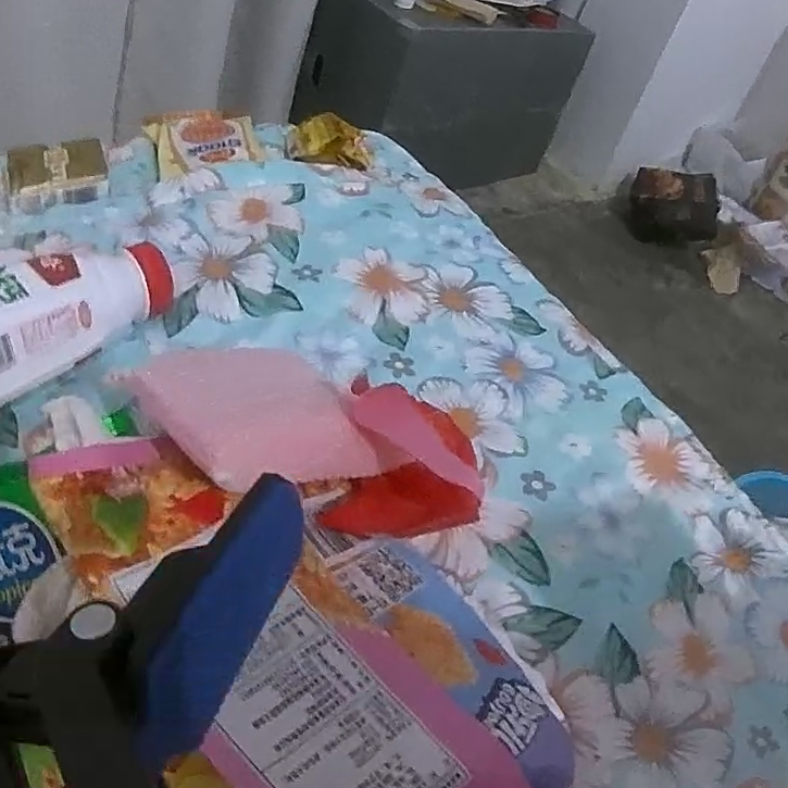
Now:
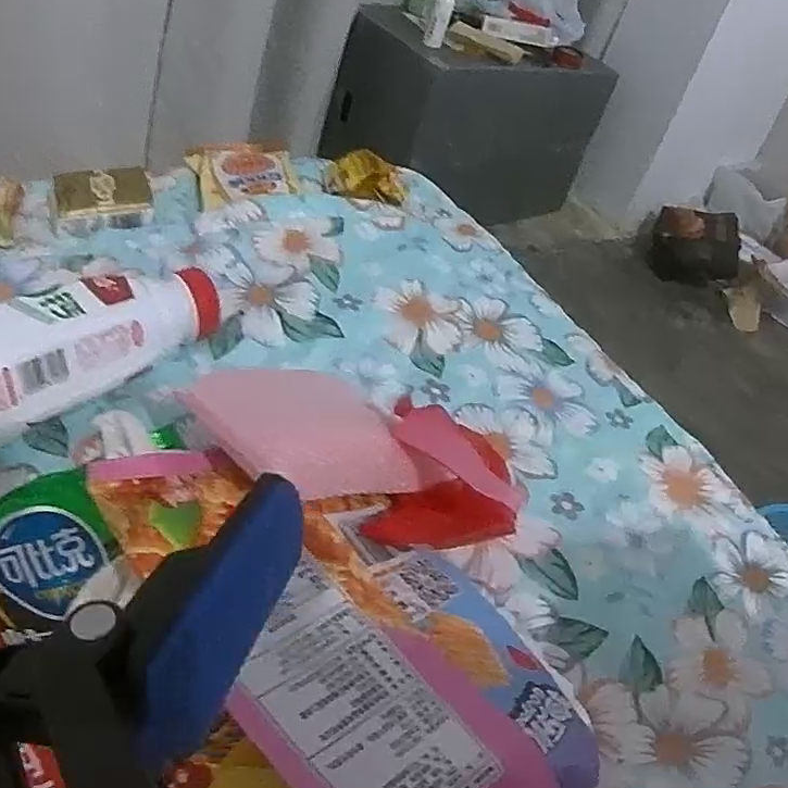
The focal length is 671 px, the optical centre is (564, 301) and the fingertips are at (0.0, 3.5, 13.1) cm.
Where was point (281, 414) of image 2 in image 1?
[233, 397]
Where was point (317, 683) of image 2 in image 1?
[270, 689]
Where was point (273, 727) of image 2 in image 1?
[224, 738]
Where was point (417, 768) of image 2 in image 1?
[379, 779]
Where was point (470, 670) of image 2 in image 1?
[434, 669]
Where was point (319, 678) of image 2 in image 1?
[272, 684]
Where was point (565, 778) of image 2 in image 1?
[538, 780]
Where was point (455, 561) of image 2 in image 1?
[420, 549]
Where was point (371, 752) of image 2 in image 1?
[328, 763]
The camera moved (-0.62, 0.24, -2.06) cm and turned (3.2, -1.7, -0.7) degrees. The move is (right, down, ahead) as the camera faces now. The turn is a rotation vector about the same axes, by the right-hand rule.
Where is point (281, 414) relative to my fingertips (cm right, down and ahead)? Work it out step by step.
Match in image 1: (233, 397)
Lens distortion: too large to triangulate
Depth ≈ 26.1 cm
Right of the camera ≈ -11.9 cm
Down from the camera ≈ 4.8 cm
From the fingertips = (right, down, depth) - fingertips = (-11.9, 4.8, 26.1) - (0.0, 3.5, 13.1) = (-11.9, 1.3, 13.0) cm
Would closing now pinch that exact spot? no
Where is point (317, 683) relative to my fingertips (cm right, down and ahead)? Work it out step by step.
Match in image 1: (270, 689)
Lens distortion: too large to triangulate
Depth ≈ 18.6 cm
Right of the camera ≈ -8.2 cm
Down from the camera ≈ 12.7 cm
From the fingertips = (right, down, depth) - fingertips = (-8.2, 12.7, 18.6) - (0.0, 3.5, 13.1) = (-8.2, 9.2, 5.5) cm
Would closing now pinch that exact spot? no
